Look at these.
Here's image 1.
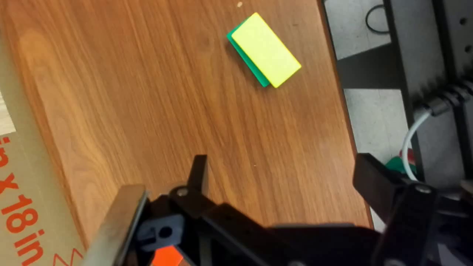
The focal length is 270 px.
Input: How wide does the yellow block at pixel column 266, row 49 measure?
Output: 28 mm
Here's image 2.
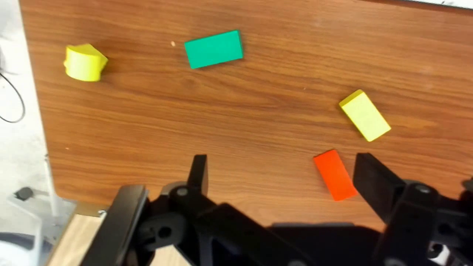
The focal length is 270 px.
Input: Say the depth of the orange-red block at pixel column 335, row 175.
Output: 364 mm
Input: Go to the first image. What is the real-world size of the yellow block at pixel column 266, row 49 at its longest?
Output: 60 mm
